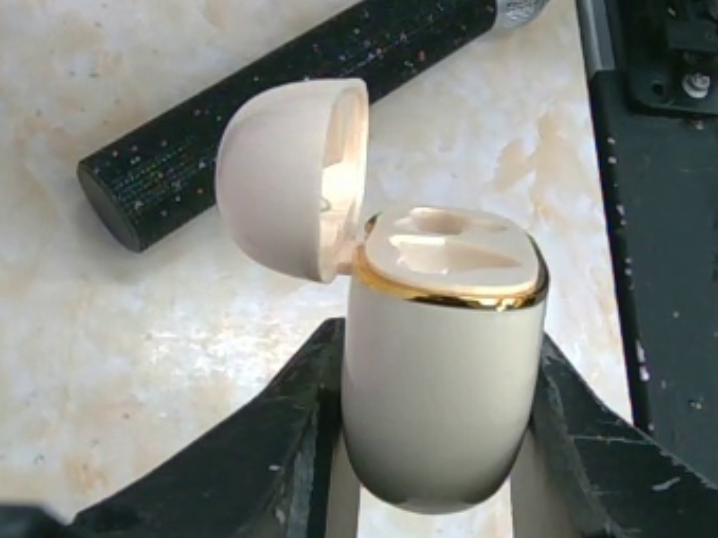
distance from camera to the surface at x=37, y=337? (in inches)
13.1 inches
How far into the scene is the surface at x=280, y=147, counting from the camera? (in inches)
4.7 inches
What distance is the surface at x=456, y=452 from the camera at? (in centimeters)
9.7 centimeters
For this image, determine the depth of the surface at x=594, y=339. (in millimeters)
378 millimeters
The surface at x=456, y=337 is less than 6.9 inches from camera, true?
Yes
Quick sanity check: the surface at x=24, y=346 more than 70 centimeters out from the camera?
No
